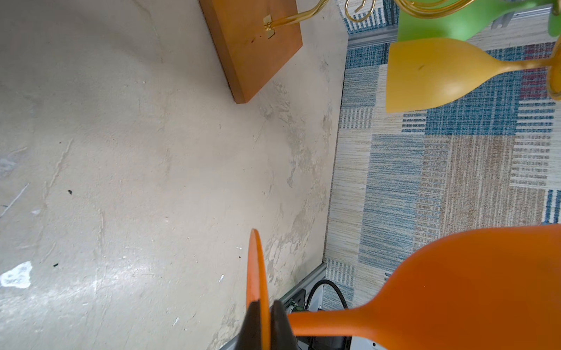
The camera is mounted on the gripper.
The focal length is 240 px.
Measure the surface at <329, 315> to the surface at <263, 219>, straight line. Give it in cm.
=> 33
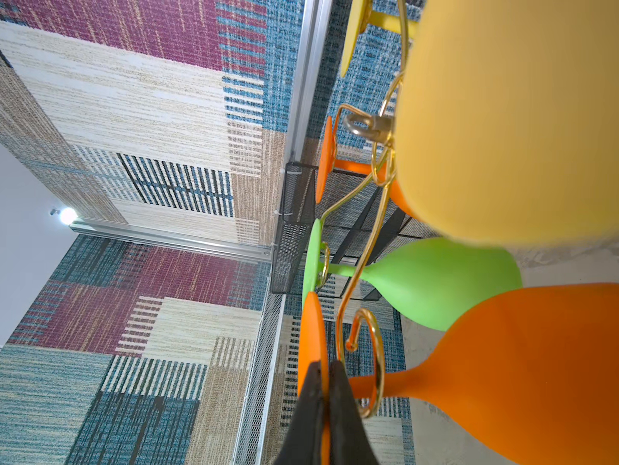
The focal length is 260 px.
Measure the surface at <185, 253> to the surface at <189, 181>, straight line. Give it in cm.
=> 28
